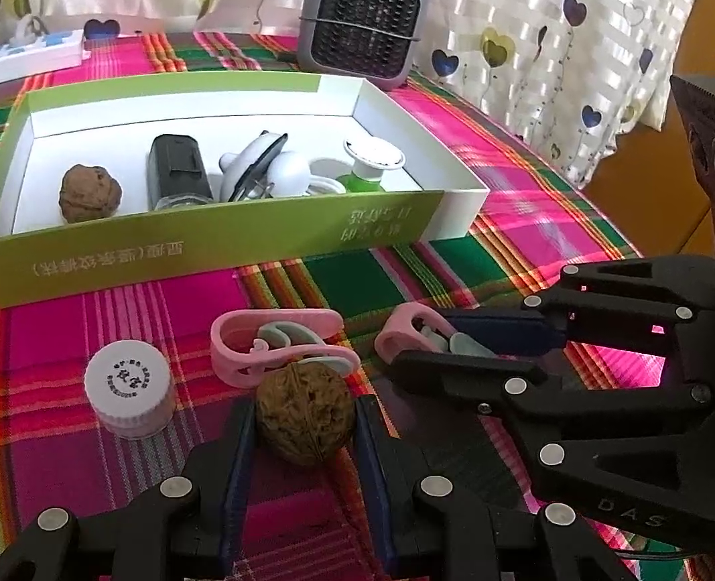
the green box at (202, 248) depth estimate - 15.0 cm
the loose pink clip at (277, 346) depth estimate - 13.4 cm
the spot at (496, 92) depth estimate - 68.3 cm
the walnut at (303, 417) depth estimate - 10.5 cm
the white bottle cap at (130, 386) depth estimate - 10.1 cm
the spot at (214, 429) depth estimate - 12.0 cm
